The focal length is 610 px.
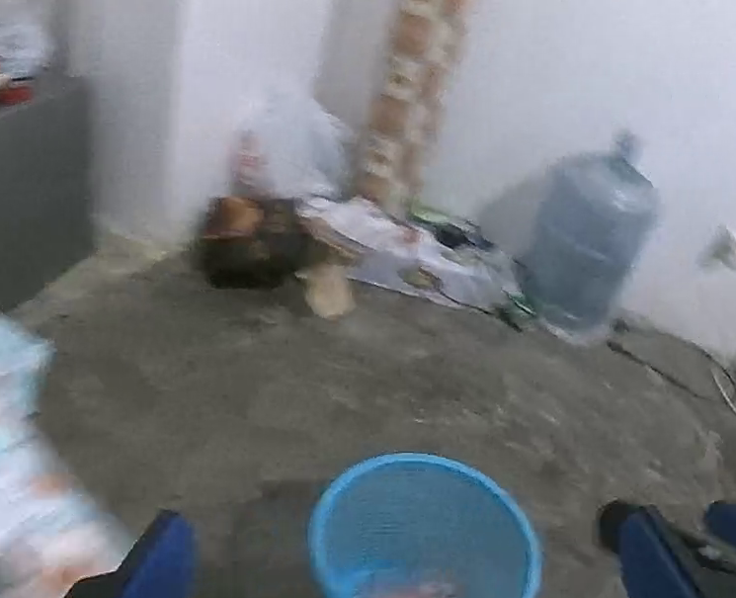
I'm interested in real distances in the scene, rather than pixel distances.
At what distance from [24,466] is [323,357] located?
0.864m

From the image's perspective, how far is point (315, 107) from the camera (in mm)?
1442

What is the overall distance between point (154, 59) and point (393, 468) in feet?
3.050

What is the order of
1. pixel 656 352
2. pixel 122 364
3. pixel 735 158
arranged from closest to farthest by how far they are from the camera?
pixel 122 364 → pixel 735 158 → pixel 656 352

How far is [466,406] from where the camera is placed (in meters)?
1.115

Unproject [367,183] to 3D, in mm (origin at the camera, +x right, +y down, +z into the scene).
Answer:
(-4, -282, 1467)

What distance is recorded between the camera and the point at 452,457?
100.5 cm

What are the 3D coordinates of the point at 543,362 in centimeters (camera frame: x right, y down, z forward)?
(37.9, 13.3, 127.0)

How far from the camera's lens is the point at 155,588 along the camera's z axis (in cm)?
9.0

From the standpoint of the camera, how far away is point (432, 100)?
4.428ft

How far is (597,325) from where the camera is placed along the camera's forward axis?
1.373 metres

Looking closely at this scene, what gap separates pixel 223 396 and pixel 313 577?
367 mm

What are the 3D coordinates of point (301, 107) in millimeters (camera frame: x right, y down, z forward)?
(-162, -464, 1417)

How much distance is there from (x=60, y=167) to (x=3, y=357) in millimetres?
678

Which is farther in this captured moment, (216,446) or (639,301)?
(639,301)

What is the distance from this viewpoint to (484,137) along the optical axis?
146.4 centimetres

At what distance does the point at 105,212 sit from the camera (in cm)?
134.2

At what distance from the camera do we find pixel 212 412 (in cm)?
98.5

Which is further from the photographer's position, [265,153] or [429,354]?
[265,153]

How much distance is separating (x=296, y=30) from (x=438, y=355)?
2.813 feet

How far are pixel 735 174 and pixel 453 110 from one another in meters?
0.706

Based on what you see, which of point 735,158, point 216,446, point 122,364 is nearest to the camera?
point 216,446
